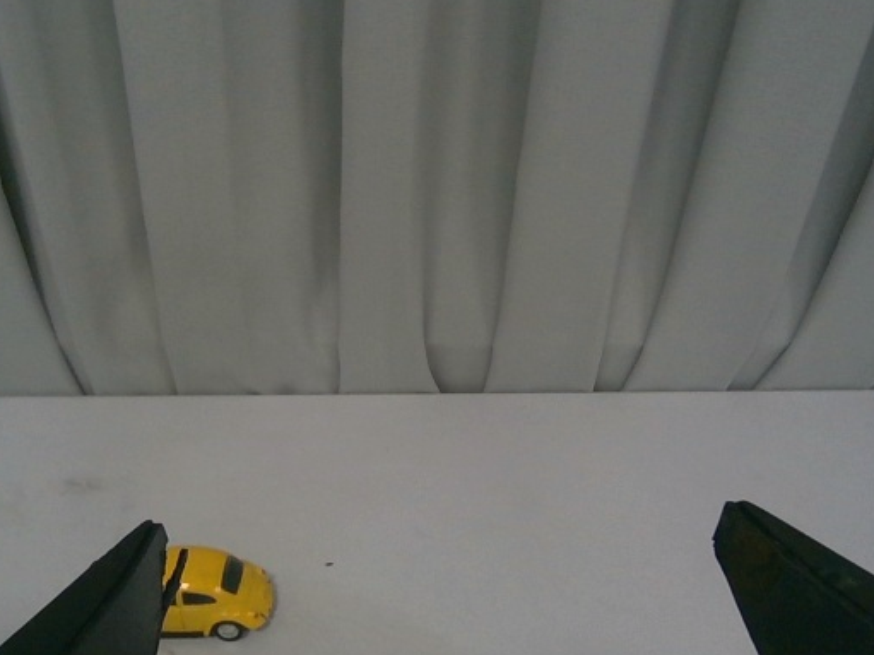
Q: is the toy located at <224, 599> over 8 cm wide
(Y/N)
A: N
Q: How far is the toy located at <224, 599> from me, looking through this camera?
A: 14.0 in
